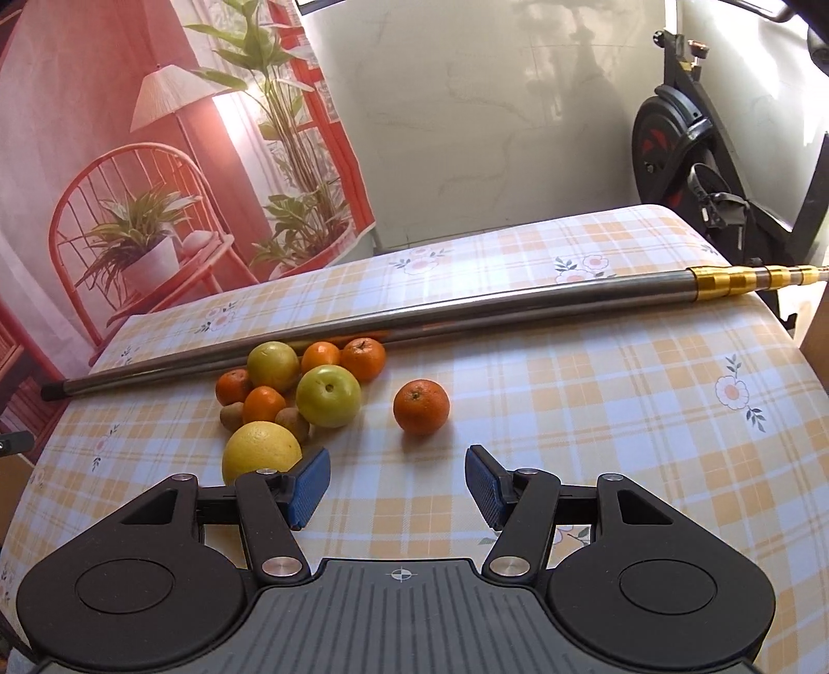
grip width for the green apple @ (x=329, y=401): 48 mm
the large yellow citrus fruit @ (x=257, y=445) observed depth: 235 mm
